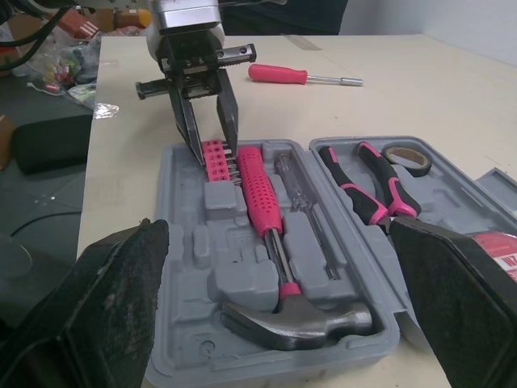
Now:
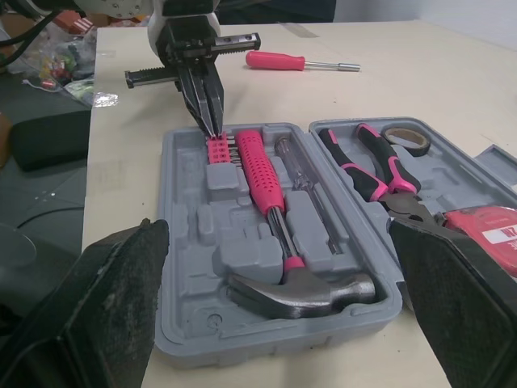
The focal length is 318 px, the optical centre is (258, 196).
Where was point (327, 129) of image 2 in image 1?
[328, 147]
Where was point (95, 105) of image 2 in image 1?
[96, 116]
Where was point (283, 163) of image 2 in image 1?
[283, 182]
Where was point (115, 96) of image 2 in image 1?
[117, 108]
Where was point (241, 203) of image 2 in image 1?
[238, 223]
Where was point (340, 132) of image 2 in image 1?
[341, 150]
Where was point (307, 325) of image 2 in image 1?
[301, 358]
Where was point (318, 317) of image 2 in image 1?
[313, 349]
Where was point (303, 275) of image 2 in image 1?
[299, 302]
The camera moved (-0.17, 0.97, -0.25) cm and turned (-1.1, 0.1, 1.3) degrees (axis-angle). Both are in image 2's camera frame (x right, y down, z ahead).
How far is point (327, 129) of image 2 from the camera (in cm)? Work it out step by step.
In image 1: (328, 147)
Lens distortion: small
Corrected for the turn = (328, 147) rotated by (1.1, -0.1, -1.3) degrees = (326, 139)
Shift in y = 139 - 129 = 10 px
Pixels from centre = 139 - 196 = -57 px
Depth = (focal length × move down - pixels from centre × move ahead) / shift = (318 × 0.97 - (-57) × (-0.25)) / 10 = (308.46 - 14.25) / 10 = 294.21 / 10 = 29.4 cm
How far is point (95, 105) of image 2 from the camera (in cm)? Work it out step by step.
In image 1: (96, 116)
Lens distortion: small
Corrected for the turn = (96, 116) rotated by (1.1, -0.1, -1.3) degrees = (93, 113)
Shift in y = 113 - 105 = 8 px, too small to triangulate
Depth ≈ 34.9 cm
